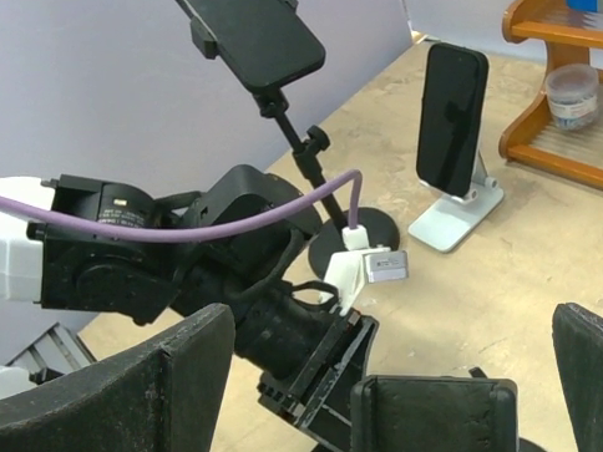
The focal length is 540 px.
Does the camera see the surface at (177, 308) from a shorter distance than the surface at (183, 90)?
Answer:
Yes
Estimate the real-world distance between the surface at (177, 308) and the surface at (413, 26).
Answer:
Roughly 77.3 centimetres
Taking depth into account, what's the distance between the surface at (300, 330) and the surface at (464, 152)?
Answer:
Roughly 26.7 centimetres
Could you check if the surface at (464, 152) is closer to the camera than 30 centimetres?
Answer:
No
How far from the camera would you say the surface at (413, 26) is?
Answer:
Roughly 96.5 centimetres
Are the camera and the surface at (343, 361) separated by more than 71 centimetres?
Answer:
No
